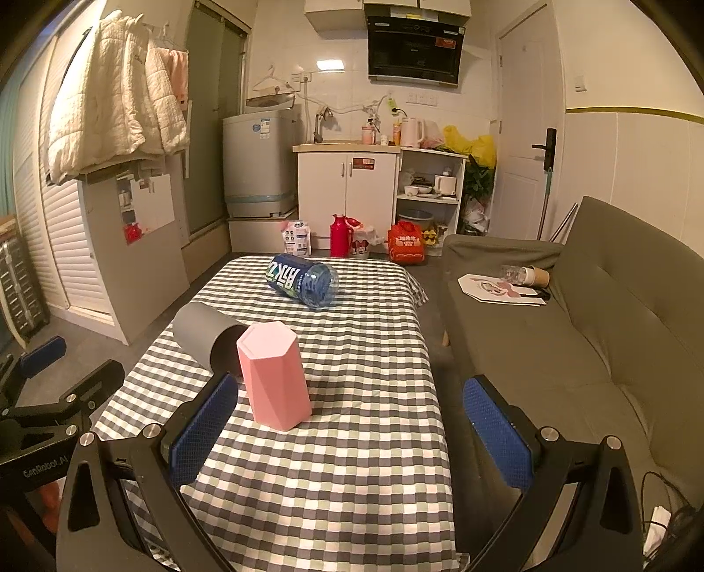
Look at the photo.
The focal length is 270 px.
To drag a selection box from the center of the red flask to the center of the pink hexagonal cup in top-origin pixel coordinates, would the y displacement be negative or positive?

positive

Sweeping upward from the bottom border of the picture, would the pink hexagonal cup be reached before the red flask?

yes

